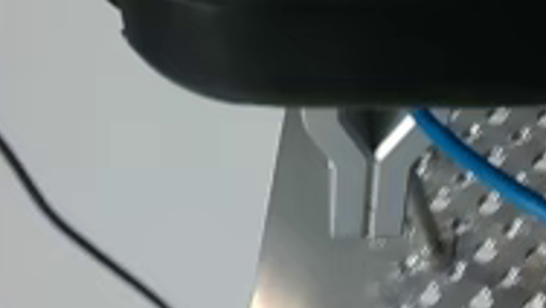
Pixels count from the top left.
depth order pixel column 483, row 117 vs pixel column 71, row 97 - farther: pixel column 71, row 97
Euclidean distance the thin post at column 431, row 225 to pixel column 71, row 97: 0.95 meters
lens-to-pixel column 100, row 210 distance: 1.12 meters
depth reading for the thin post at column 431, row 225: 0.32 meters
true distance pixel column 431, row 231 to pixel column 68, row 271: 0.88 meters
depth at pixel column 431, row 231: 0.33 meters
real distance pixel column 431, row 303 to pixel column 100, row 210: 0.83 meters
